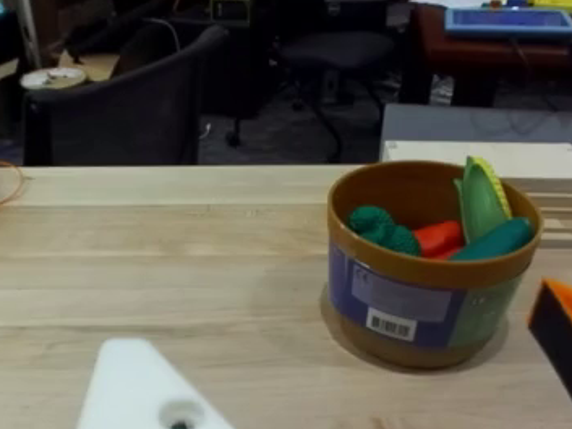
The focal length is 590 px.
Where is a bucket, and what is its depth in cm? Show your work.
Pixel: (418, 306)
Opposite edges: (329, 264), (529, 264)
Size in pixels = 529 − 329 = 200 px
Actual size ≈ 12.2 cm
Distance = focal length × actual size ÷ size in pixels = 590 × 12.2 ÷ 200 = 36.0 cm
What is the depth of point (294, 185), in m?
0.62
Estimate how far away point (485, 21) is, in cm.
145.4
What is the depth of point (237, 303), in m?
0.46
